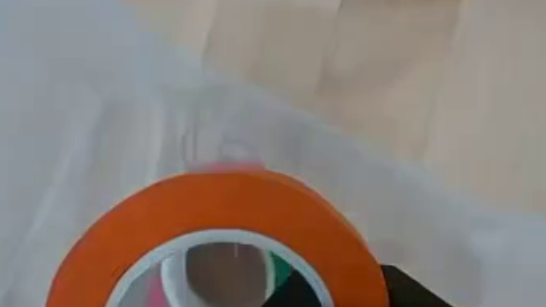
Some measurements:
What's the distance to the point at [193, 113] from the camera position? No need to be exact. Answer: 21 centimetres, roughly.
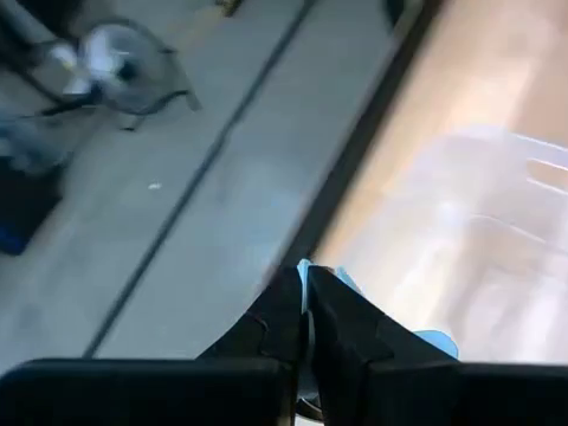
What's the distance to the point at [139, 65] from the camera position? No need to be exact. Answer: 204 centimetres, roughly.
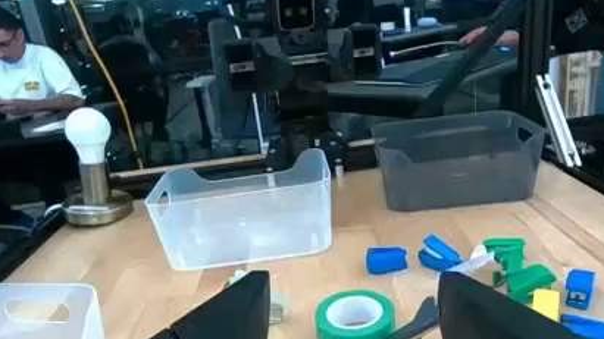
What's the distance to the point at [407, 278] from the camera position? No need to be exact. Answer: 43 centimetres, roughly.
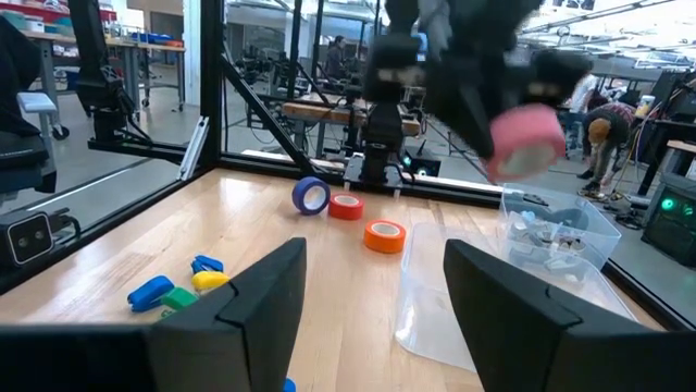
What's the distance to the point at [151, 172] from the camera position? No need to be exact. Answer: 264 centimetres, roughly.
